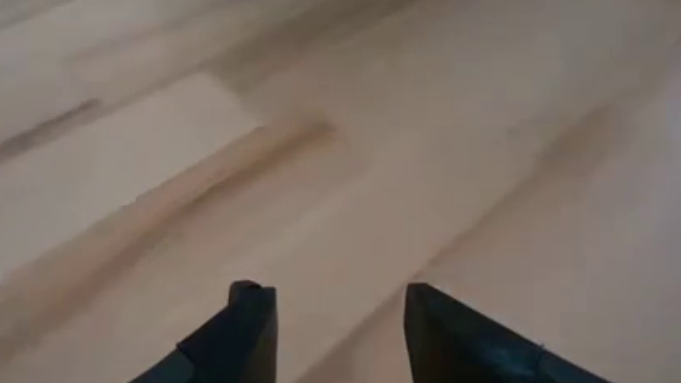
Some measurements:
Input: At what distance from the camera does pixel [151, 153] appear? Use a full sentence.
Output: The camera is separated from pixel [151, 153] by 0.215 m.
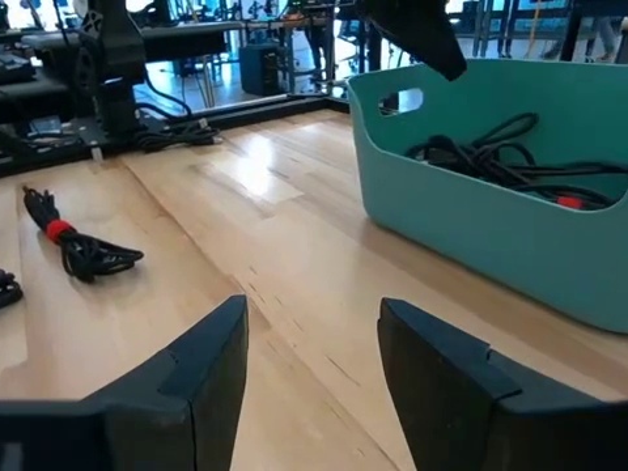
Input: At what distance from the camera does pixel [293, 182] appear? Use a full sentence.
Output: The camera is separated from pixel [293, 182] by 0.488 m.
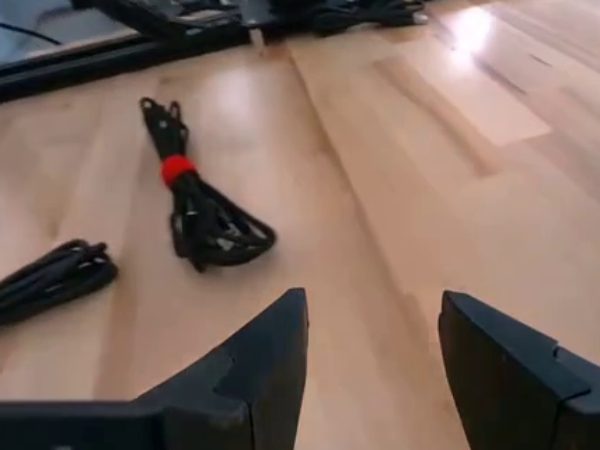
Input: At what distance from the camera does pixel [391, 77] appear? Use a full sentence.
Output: The camera is separated from pixel [391, 77] by 0.382 m.
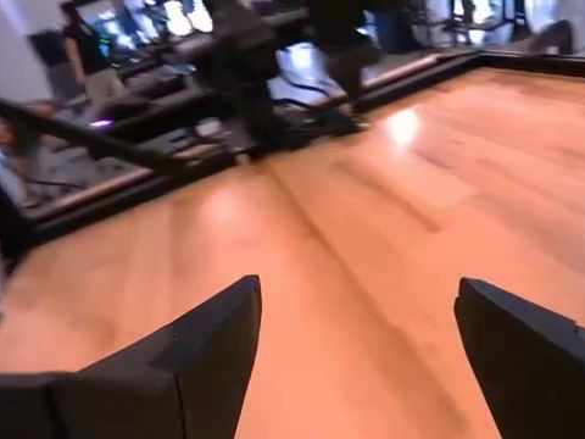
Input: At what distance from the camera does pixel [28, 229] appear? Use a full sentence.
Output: The camera is separated from pixel [28, 229] by 0.545 m.
